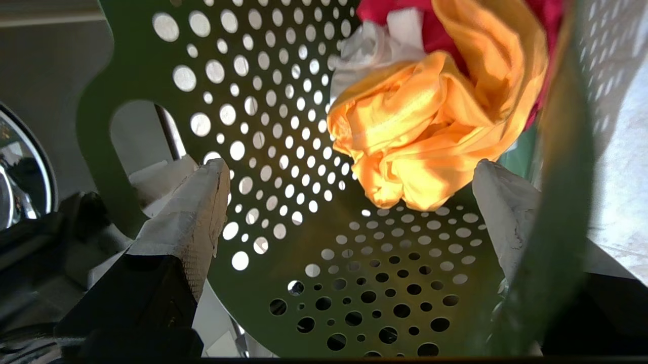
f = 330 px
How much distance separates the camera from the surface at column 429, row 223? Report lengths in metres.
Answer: 0.424
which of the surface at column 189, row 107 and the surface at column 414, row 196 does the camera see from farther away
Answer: surface at column 414, row 196
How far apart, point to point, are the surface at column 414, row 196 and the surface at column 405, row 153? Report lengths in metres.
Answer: 0.059
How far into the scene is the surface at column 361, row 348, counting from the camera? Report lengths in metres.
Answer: 0.295
